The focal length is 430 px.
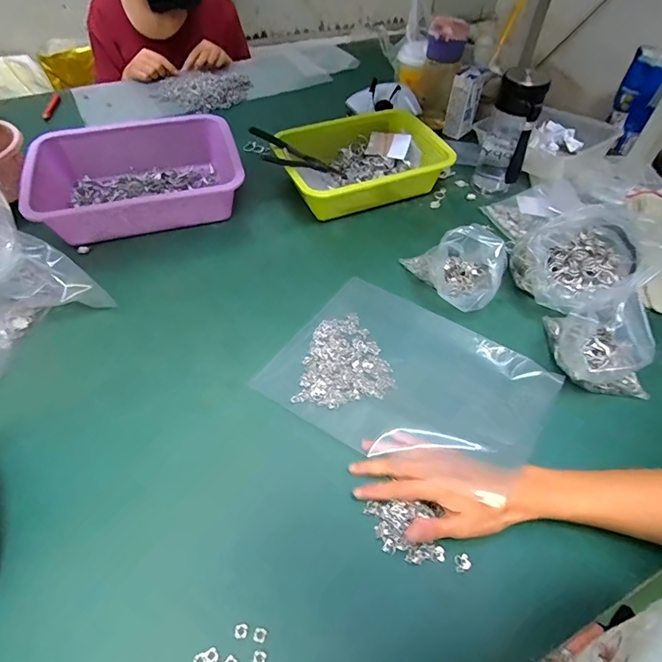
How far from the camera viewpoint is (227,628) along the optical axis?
0.358 meters

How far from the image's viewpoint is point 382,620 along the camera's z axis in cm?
36.1

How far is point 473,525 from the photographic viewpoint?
0.375 m

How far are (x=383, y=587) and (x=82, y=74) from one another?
1.560 metres

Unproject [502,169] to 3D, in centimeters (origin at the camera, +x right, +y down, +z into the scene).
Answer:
(30.7, -29.0, 77.2)

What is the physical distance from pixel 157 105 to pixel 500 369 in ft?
2.805

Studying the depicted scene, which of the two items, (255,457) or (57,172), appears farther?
(57,172)

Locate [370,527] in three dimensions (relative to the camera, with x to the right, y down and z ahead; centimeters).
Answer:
(3.8, 18.5, 40.6)

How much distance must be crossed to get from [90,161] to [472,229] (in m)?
0.630

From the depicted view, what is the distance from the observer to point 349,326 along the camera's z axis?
0.559 metres

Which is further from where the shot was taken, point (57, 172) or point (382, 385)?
point (57, 172)

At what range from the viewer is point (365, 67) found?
1022mm

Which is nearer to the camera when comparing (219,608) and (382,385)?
(219,608)

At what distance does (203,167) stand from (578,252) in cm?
62.0

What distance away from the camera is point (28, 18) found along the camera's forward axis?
150.3 centimetres

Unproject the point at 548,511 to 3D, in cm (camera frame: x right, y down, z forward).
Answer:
(19.1, 15.8, 37.6)

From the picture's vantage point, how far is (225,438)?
45.6cm

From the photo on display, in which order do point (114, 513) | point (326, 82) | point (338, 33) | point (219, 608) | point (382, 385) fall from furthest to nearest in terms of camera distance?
point (338, 33)
point (326, 82)
point (382, 385)
point (114, 513)
point (219, 608)

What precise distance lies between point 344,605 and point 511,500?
0.172 meters

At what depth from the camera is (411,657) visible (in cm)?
34.6

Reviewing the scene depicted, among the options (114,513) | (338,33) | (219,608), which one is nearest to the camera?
(219,608)

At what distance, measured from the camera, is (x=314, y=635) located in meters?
0.356

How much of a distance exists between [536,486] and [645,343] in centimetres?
19.9
